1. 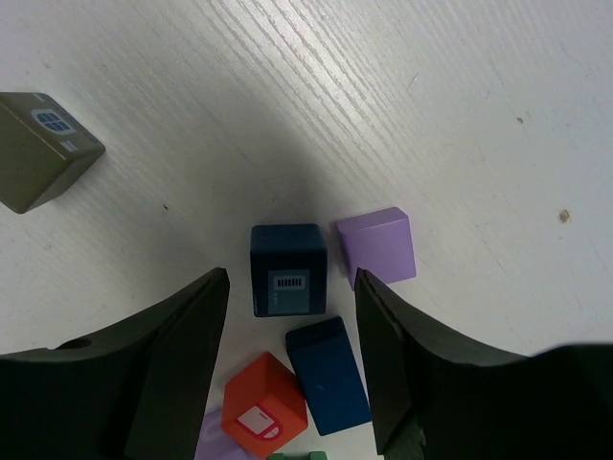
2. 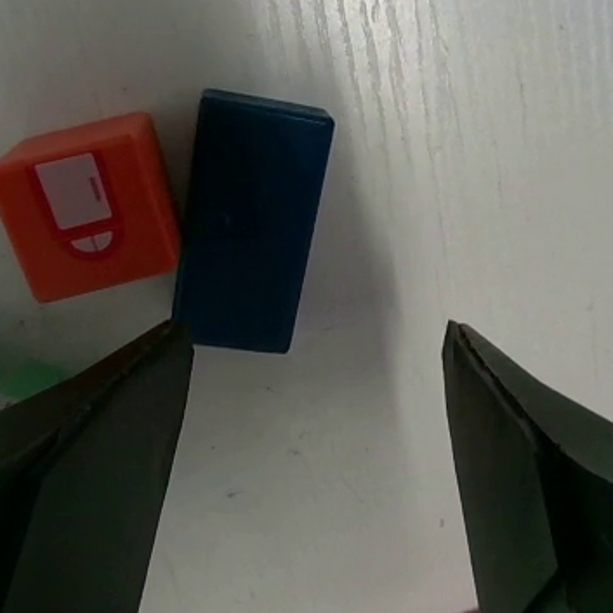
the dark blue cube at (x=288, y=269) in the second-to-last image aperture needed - 2.9 cm
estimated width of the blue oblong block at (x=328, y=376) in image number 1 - 2.9 cm
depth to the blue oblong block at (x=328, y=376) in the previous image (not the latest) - 18.2 cm
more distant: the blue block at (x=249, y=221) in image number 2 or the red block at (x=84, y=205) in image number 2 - The blue block
